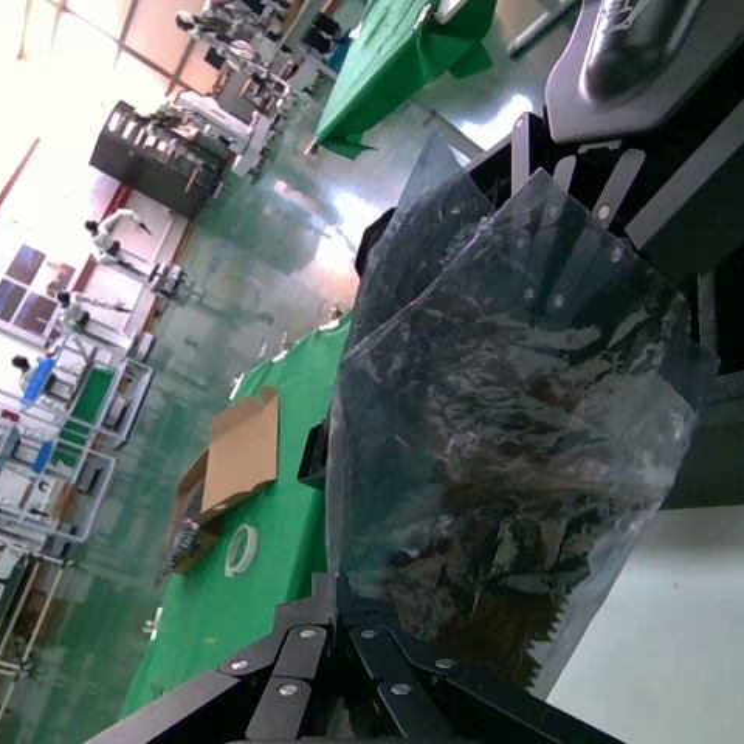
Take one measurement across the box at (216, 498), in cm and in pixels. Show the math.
Actual span ~ 43.7 cm
Edges: (176, 572), (275, 393)
Span in pixels = sqrt((275 - 176)**2 + (572 - 393)**2) = 205 px
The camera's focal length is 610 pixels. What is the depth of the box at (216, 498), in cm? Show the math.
Distance = focal length * actual span / span in pixels = 610 * 43.7 / 205 = 130.0 cm
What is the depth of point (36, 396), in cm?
600.1
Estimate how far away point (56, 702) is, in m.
4.706
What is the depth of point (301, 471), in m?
0.609
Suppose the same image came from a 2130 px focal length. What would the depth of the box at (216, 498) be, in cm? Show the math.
Distance = focal length * actual span / span in pixels = 2130 * 43.7 / 205 = 454.1 cm
